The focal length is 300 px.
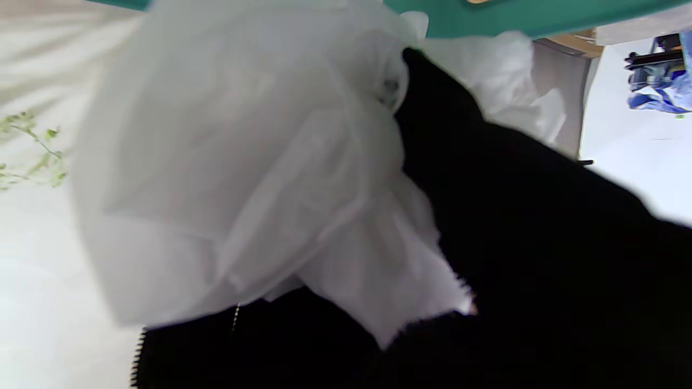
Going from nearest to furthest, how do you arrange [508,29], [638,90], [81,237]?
[508,29] → [81,237] → [638,90]

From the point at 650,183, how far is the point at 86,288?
1.640 m

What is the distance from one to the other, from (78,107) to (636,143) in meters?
1.583

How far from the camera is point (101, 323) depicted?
1.070 ft

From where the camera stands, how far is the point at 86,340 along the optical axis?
320 mm

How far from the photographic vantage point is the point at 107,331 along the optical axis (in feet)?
1.083

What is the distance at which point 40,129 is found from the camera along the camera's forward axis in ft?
0.910

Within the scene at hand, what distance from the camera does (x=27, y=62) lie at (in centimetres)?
26.3

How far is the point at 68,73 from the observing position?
0.281m

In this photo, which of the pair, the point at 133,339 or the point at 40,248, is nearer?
the point at 40,248

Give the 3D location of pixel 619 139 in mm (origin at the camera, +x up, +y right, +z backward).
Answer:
(194, 1018, -1046)

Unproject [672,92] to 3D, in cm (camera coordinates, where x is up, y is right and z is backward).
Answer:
(33.2, 110.9, -94.6)

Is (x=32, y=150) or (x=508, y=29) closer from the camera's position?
(x=508, y=29)

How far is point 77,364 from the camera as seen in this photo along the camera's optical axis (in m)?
0.318

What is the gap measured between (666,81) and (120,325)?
61.40 inches

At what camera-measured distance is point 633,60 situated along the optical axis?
0.995 metres

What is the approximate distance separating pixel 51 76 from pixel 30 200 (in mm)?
120

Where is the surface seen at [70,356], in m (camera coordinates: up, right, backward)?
(-0.177, -0.288, -0.314)

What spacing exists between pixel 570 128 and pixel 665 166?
22.00 inches

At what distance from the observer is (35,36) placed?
26.3cm

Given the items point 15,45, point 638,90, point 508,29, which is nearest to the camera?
point 508,29

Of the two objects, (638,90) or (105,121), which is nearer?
(105,121)

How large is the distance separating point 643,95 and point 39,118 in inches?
63.31
